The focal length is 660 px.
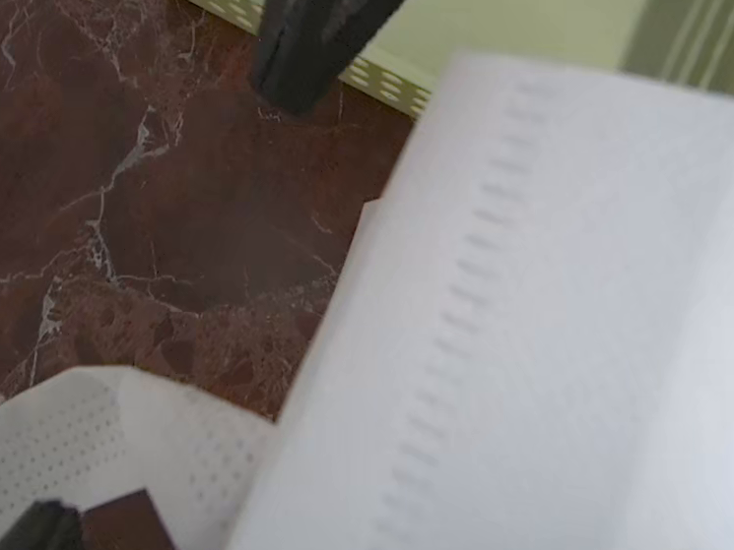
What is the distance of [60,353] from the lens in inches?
12.12

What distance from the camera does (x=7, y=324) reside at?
1.007 ft

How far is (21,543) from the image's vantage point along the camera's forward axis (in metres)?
0.08

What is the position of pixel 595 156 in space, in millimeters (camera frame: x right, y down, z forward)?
(21, -11, 64)

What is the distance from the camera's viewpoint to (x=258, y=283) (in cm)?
31.0

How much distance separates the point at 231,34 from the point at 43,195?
119 mm

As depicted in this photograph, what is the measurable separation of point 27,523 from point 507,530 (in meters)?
0.06

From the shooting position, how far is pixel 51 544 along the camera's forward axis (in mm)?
84

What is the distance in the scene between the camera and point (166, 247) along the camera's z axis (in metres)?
0.31

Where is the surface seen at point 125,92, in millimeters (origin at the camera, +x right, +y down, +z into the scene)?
(-121, -85, 308)

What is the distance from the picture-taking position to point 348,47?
11.0cm

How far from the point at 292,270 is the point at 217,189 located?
51 mm

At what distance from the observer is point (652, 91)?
0.206 ft

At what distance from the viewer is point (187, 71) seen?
309 millimetres

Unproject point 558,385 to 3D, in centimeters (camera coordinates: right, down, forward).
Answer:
(1.6, 0.9, 6.4)
